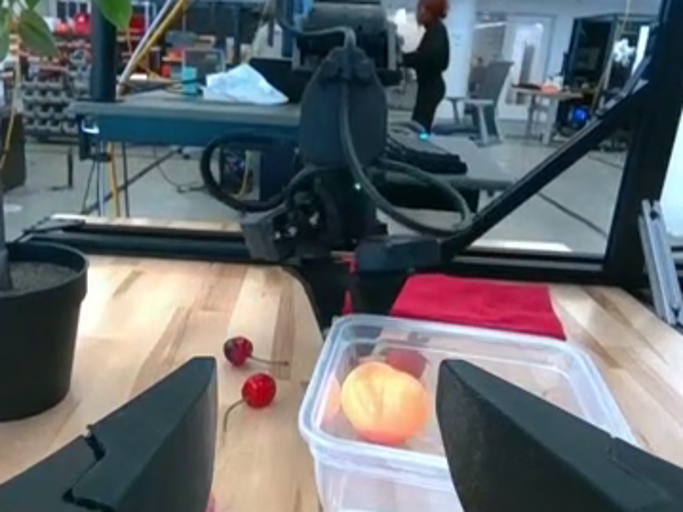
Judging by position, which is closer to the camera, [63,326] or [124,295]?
[63,326]

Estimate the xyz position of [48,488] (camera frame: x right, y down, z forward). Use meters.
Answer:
(-0.029, 0.023, 0.058)

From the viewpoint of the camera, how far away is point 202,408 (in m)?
0.086

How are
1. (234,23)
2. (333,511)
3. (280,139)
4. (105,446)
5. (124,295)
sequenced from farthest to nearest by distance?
(234,23), (280,139), (124,295), (333,511), (105,446)

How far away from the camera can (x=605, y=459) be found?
71mm

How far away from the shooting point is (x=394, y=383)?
0.406 metres

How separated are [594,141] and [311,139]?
1.391 ft

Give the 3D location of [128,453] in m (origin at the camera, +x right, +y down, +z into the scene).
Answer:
(-0.024, 0.022, 0.066)

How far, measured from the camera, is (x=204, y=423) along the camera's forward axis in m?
0.088

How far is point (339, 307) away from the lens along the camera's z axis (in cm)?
50.8

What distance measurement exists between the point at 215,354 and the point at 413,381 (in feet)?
0.617

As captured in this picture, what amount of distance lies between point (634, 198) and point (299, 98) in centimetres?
65.7

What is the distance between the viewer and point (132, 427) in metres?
0.073

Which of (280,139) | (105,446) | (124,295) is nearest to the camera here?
(105,446)

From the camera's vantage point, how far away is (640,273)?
758 millimetres

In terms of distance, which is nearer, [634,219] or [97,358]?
[97,358]

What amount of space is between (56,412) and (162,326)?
0.522 feet

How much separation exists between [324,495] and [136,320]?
0.298 m

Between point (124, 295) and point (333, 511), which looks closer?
point (333, 511)

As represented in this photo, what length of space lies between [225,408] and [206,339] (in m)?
0.113

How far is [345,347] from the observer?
42.4cm

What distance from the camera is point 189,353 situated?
0.522 meters

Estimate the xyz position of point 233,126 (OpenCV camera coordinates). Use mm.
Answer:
(-182, -213, 1012)
